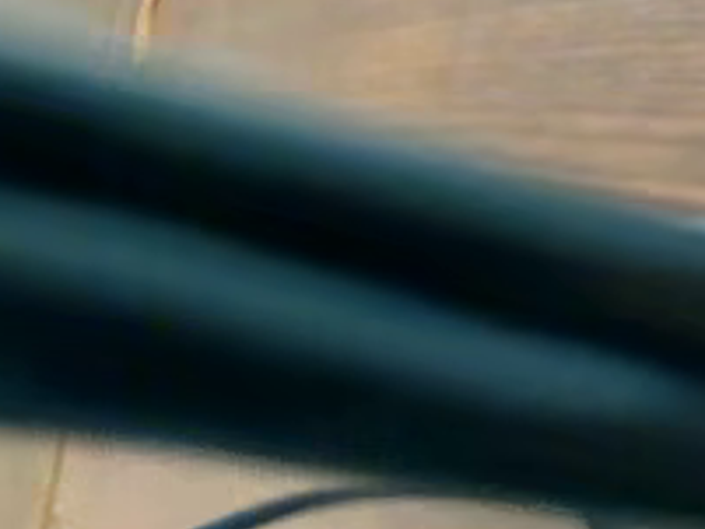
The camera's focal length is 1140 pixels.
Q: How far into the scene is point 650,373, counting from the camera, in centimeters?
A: About 6.5 centimeters.
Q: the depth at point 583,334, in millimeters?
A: About 65 millimeters.
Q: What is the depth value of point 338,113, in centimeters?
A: About 58.1 centimeters.
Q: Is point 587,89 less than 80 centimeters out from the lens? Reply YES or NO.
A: YES.
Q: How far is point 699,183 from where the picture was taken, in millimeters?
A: About 360 millimeters.
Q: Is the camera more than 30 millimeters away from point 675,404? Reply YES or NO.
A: YES.
